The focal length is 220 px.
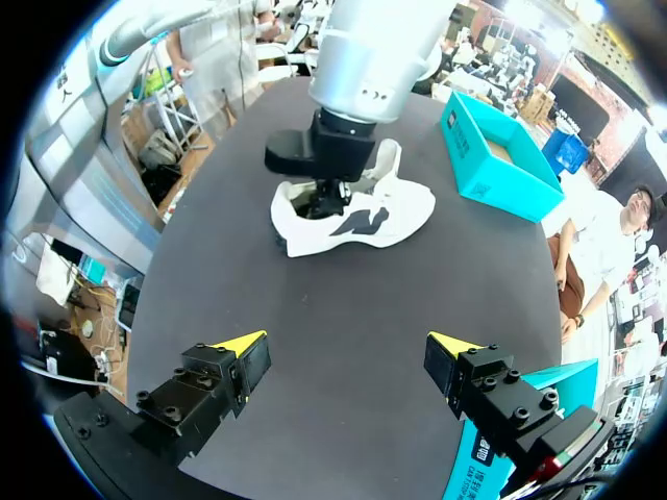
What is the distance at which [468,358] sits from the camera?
0.07m

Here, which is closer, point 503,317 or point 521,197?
point 503,317

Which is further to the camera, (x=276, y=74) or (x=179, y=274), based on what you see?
(x=276, y=74)

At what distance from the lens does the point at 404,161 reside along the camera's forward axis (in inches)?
19.10

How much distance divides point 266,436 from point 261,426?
20 mm

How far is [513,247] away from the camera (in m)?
0.42

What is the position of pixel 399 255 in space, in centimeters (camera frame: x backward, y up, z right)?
(-37.7, 0.1, 9.1)

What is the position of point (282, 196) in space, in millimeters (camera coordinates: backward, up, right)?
(-304, 88, -95)

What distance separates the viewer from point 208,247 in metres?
0.35

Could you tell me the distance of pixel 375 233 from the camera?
0.35m

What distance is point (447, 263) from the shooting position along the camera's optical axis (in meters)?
0.38

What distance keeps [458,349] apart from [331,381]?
0.837ft

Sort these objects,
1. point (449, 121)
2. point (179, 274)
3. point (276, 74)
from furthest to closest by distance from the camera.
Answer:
point (276, 74) > point (449, 121) > point (179, 274)

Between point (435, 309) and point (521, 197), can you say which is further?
point (521, 197)

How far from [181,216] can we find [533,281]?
32.14 inches

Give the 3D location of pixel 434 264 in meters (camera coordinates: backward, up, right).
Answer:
(-0.377, -0.014, 0.157)

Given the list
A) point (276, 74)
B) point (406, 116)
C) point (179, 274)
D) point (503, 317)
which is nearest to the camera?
point (179, 274)

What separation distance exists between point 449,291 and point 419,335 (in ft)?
0.33

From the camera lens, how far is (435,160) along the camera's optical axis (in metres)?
0.50

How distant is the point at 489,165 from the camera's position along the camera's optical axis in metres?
0.35

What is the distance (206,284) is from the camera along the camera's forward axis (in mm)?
320

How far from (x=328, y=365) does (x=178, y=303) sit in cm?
28.2

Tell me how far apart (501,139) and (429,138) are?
345 mm
